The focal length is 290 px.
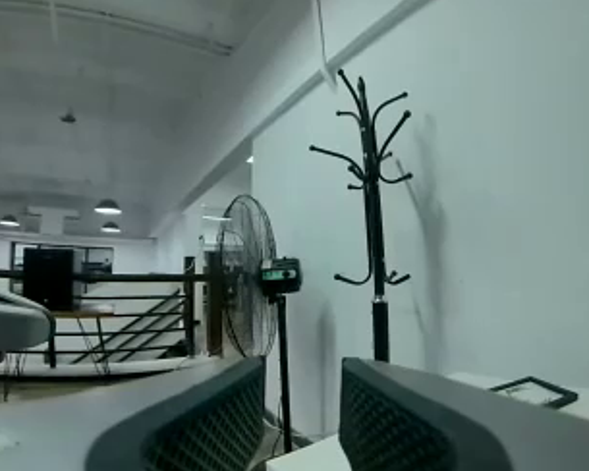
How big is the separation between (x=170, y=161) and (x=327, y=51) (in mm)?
4435

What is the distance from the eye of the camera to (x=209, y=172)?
305.3 cm

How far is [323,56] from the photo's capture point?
54.99 inches

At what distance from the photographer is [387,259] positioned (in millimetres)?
1102

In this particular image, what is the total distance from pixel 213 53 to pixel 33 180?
4.99 meters

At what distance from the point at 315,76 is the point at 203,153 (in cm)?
215.8

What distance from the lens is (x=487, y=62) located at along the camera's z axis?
29.48 inches

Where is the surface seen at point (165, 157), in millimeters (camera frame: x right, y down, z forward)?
(-2395, -1423, 5012)

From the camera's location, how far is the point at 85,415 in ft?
0.18

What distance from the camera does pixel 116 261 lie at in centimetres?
479.1

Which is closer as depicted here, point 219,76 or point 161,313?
point 219,76

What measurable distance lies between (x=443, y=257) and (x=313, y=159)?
2.954ft

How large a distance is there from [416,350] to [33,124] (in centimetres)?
562.4

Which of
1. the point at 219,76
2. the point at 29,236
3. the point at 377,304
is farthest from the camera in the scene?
the point at 29,236

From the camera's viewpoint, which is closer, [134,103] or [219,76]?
[219,76]

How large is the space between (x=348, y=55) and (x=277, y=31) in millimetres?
984

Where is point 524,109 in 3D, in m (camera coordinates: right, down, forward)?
(0.669, -0.359, 0.668)

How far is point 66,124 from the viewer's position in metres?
3.69

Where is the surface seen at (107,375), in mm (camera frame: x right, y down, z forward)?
(-1718, 1310, 2310)

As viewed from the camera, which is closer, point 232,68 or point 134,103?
point 232,68

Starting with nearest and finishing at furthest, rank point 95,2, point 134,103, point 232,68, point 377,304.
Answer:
point 377,304 → point 95,2 → point 232,68 → point 134,103

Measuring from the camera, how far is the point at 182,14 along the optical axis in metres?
2.20

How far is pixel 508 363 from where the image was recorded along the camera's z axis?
0.69 m
